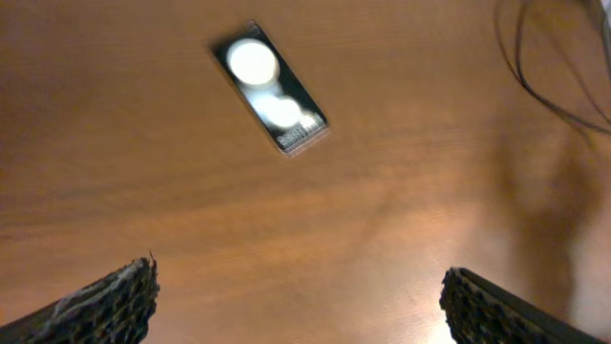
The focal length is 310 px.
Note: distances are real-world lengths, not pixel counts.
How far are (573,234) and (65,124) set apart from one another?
66.6 cm

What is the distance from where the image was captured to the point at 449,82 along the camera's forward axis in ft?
1.478

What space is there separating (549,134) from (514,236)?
0.167 metres

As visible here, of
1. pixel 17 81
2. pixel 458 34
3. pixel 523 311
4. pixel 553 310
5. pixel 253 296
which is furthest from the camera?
pixel 458 34

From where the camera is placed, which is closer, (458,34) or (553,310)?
(553,310)

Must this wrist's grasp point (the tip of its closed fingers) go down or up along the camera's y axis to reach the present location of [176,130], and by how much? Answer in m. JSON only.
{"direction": "up", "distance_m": 0.088}

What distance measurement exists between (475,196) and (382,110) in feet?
0.548

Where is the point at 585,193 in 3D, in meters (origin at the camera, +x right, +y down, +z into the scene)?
(0.381, 0.028, 0.418)

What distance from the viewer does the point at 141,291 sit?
8.7 centimetres

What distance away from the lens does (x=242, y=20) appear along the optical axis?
452mm

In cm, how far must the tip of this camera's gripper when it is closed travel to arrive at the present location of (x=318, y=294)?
27.9

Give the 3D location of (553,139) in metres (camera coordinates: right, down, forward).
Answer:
(0.353, -0.048, 0.438)

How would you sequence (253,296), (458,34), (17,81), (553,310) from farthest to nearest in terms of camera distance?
1. (458,34)
2. (17,81)
3. (553,310)
4. (253,296)

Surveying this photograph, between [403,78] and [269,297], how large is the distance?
34.4cm

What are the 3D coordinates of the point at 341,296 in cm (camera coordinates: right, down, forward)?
(4.0, 14.2, 35.5)

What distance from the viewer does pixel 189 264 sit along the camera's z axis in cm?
35.1

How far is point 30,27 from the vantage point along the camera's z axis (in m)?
0.419

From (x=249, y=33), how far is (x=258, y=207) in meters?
0.253

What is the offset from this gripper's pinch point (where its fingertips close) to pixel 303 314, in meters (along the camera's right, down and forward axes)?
(-0.002, 0.125, 0.251)

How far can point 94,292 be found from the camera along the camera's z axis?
0.073m

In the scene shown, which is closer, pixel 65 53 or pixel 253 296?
pixel 253 296

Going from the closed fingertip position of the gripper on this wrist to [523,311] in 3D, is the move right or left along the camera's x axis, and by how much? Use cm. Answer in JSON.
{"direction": "right", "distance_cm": 4.9}

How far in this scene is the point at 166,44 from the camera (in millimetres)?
430

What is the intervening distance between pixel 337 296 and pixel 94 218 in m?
0.295

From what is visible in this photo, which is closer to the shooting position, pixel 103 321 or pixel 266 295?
pixel 103 321

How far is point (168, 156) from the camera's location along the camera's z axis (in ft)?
1.263

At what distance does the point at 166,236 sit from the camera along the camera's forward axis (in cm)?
35.8
